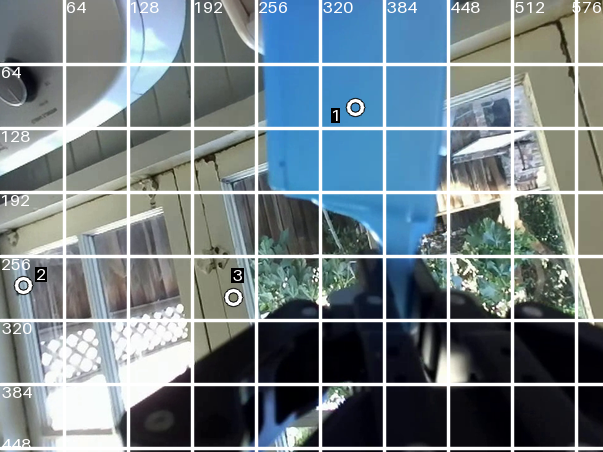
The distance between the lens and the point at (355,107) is 14.3 cm.
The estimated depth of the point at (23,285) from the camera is 111.7 cm.
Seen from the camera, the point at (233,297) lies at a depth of 80.1 cm.
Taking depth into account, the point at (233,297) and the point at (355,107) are 69.1 cm apart.
